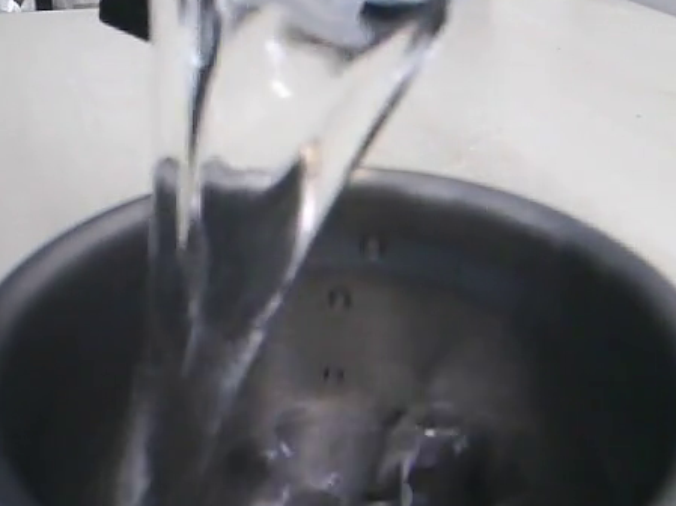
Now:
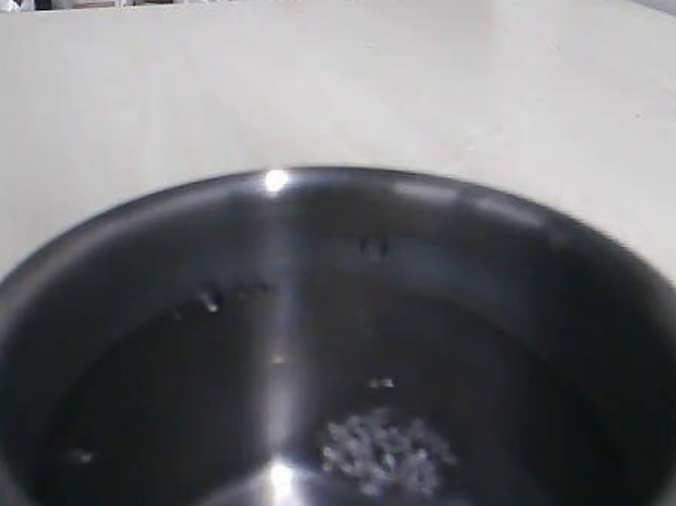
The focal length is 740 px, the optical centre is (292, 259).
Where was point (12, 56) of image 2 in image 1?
[11, 55]
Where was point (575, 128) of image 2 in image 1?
[575, 128]
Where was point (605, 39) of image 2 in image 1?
[606, 39]
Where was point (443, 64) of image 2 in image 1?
[442, 63]
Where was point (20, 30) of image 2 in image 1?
[19, 30]
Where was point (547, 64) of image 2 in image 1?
[547, 63]
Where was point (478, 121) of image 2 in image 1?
[477, 120]
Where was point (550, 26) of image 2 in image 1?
[550, 26]
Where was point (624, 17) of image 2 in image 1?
[624, 17]
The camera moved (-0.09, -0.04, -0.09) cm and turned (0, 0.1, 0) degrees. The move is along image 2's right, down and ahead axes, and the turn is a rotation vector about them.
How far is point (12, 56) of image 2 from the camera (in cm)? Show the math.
In image 1: (11, 55)
Lens distortion: small
Corrected for the turn = (11, 55) rotated by (0, -0.1, 0) degrees = (10, 55)
Shift in x = 10 - 12 = -2 px, too small to triangulate
Depth ≈ 42.1 cm
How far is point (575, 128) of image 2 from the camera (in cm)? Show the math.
In image 1: (575, 128)
Lens distortion: small
Corrected for the turn = (575, 128) rotated by (0, -0.1, 0) degrees = (574, 128)
Shift in x = 574 - 575 = -1 px, too small to triangulate
Depth ≈ 36.2 cm
